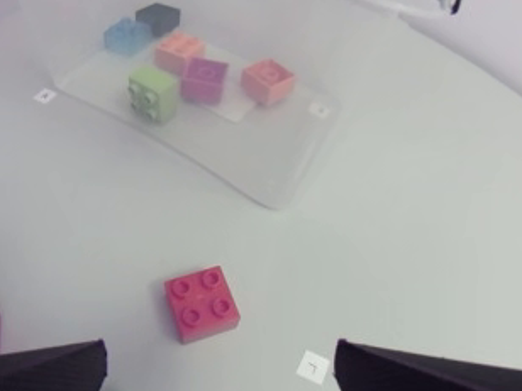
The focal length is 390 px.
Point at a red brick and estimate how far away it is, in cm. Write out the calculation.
Position in the image: (204, 302)
Opposite edges: (191, 273), (212, 336)
Size in the image = sqrt((212 - 191)**2 + (336 - 273)**2) = 66 px
Actual size ~ 3.4 cm
Depth = focal length * actual size / size in the image = 390 * 3.4 / 66 = 20.1 cm
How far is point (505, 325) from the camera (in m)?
0.224
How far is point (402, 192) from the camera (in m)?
0.267
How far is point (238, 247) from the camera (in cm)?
23.4
